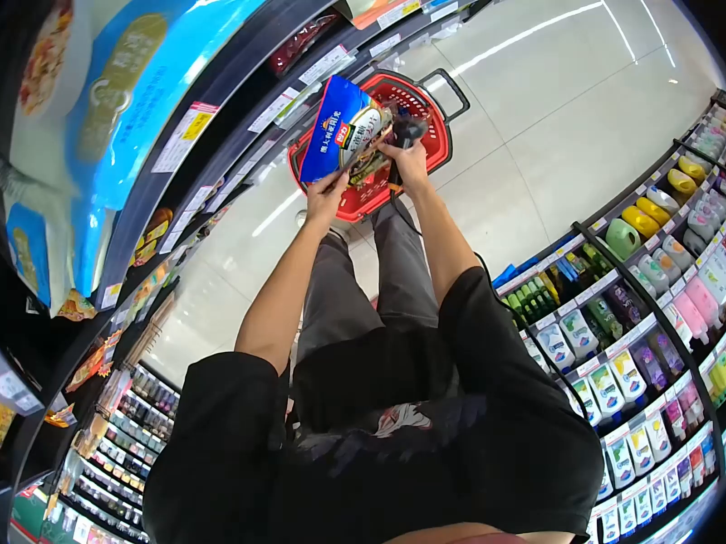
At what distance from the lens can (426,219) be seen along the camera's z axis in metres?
0.463

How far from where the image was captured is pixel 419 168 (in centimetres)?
48.4

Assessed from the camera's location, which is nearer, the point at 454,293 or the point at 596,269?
the point at 454,293

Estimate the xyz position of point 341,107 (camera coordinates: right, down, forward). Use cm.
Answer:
(-4.7, -41.1, 60.6)

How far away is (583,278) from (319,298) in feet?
3.841

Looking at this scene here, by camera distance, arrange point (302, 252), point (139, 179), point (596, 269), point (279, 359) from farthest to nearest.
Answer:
point (596, 269), point (302, 252), point (279, 359), point (139, 179)

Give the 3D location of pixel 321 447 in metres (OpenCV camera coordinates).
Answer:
(-0.041, 0.186, 0.251)

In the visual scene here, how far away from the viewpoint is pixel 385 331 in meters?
0.550

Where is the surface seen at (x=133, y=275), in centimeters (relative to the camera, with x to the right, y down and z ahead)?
(-54.9, 0.5, 50.4)

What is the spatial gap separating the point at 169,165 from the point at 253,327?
0.805 ft

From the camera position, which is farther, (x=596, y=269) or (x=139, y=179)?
(x=596, y=269)

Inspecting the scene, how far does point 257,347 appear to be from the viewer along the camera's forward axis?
0.346 metres

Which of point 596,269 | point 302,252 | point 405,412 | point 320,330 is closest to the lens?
point 405,412

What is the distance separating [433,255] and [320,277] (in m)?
0.472

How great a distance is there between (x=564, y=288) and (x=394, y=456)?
1281 millimetres

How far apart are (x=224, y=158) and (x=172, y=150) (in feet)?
0.858

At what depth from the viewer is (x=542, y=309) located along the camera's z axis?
1.077 meters

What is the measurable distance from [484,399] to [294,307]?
0.301 metres

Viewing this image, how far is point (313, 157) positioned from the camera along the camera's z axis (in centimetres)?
64.4

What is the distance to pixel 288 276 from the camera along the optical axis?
43.4cm

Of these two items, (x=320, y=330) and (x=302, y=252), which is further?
(x=320, y=330)

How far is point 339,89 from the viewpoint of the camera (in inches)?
22.13

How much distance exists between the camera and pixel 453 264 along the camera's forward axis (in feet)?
1.329
